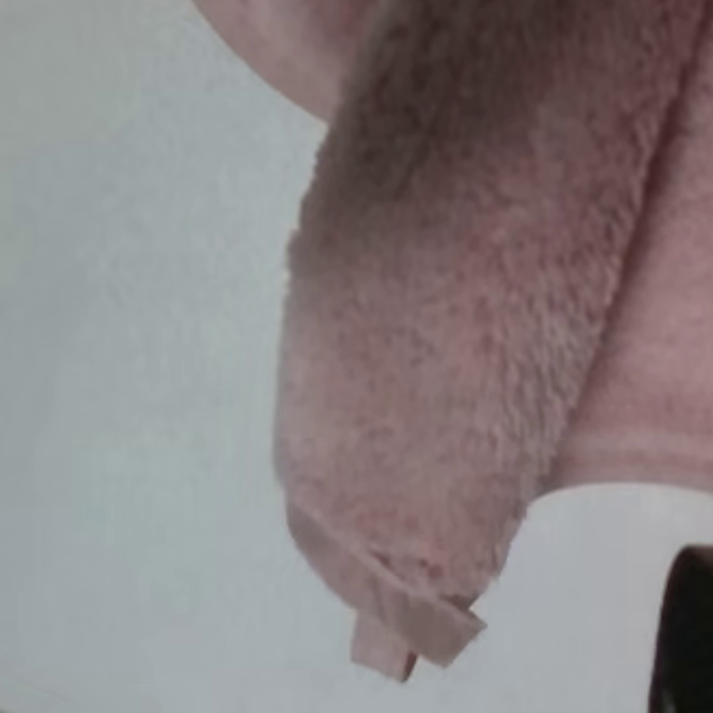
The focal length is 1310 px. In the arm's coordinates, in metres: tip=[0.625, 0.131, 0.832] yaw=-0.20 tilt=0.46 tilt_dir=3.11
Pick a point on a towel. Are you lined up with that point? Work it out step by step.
Towel: at (659, 323)
Going straight down, the gripper lands at: (479, 331)
Gap right in the image ≈ 0.025 m
Gap up in the image ≈ 0.015 m
Image right, in the arm's axes = (cos(yaw), sin(yaw)) = (cos(-0.20), sin(-0.20)) = (0.980, -0.199)
Image up, in the arm's axes = (-sin(yaw), cos(yaw)) = (0.199, 0.980)
Move = gap right × image right + gap up × image up = 0.025 × (0.980, -0.199) + 0.015 × (0.199, 0.980) = (0.027, 0.010) m
New position = tip + move = (0.625, 0.131) + (0.027, 0.010) = (0.652, 0.141) m
Length of the move = √(0.027² + 0.010²) = 0.029 m
Lined up (within 0.02 m)? 0.029 ≥ 0.02, so no
